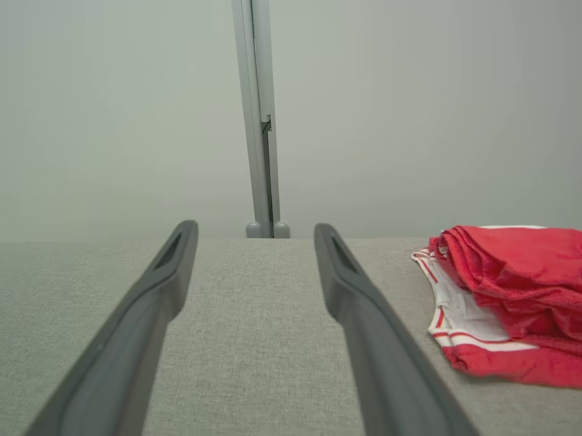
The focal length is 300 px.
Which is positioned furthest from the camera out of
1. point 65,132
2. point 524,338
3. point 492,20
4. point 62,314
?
point 65,132

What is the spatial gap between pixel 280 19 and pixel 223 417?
0.620 metres

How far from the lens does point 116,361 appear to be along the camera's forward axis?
0.188 ft

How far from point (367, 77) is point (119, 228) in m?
0.726

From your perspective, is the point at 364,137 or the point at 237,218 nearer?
the point at 364,137

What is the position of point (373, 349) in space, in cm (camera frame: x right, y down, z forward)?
(1.7, 2.8, 6.5)

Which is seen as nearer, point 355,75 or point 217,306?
point 217,306

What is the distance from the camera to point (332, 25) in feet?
1.810

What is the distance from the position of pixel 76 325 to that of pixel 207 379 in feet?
0.527

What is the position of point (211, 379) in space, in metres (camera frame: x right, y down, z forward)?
(-0.063, 0.129, 0.232)

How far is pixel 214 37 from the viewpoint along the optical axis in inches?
22.26

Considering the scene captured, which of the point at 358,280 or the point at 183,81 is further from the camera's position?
the point at 183,81

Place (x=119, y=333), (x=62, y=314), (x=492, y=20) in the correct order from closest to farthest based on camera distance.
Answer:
(x=119, y=333) → (x=62, y=314) → (x=492, y=20)

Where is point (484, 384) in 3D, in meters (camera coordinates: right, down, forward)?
(0.143, 0.124, 0.232)

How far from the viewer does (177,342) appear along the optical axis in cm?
26.2

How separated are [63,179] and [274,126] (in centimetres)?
58.7

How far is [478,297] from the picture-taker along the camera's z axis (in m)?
0.263

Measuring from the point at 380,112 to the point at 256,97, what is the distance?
256 millimetres

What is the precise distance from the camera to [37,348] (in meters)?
0.253

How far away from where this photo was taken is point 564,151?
63.7 centimetres

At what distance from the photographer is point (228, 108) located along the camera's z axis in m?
0.628

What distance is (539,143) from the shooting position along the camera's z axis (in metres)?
0.632

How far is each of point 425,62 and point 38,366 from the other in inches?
28.33
